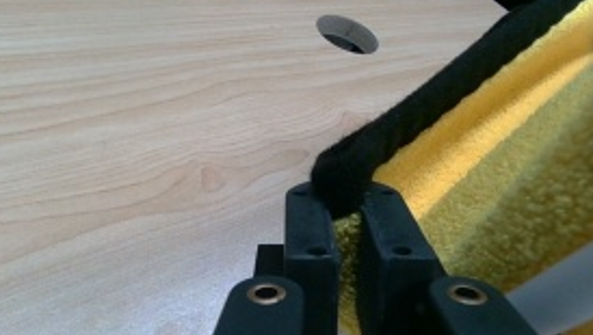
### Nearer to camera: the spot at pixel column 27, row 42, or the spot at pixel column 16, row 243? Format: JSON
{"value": "spot at pixel column 16, row 243"}

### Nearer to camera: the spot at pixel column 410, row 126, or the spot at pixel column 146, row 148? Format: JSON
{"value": "spot at pixel column 410, row 126"}

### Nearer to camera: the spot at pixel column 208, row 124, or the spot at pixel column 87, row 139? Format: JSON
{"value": "spot at pixel column 87, row 139"}

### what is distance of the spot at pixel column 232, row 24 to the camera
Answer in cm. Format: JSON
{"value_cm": 31.6}

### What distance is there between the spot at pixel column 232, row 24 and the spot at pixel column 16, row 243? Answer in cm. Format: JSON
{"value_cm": 20.1}

